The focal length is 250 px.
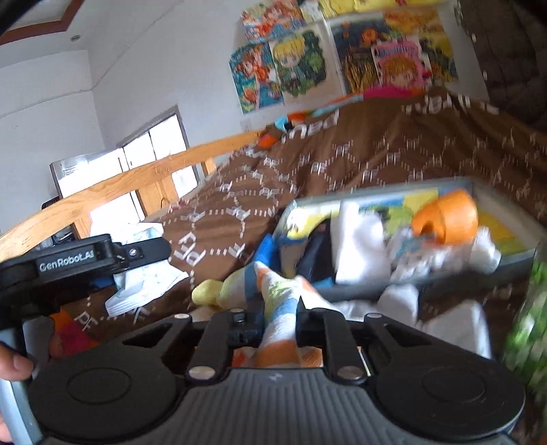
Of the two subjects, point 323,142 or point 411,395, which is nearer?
point 411,395

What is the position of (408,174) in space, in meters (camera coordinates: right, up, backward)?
(0.267, 0.130, -0.453)

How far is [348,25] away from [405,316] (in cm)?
119.7

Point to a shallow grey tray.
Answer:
[503, 255]

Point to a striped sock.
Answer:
(280, 308)

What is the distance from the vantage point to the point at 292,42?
941 millimetres

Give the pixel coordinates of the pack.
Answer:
(144, 284)

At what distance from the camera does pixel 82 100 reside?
5.390ft

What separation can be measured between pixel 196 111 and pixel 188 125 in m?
0.115

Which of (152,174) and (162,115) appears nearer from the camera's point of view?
(152,174)

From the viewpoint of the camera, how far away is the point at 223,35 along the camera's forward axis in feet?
3.416

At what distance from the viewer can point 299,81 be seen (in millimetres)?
1031

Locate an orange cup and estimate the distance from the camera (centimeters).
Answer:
[448, 216], 17.9 centimeters

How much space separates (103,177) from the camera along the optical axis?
5.864ft

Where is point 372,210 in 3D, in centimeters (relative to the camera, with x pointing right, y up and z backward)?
(16.1, 4.8, -40.7)

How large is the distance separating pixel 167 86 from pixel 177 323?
5.875ft

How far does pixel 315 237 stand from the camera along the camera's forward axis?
278 mm

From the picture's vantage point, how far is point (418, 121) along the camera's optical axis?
1.658 feet

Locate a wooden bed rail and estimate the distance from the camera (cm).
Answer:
[130,185], 52.7 cm

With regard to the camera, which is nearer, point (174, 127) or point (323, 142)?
point (323, 142)

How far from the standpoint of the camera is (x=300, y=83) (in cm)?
103.3

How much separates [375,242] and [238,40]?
1.345 metres
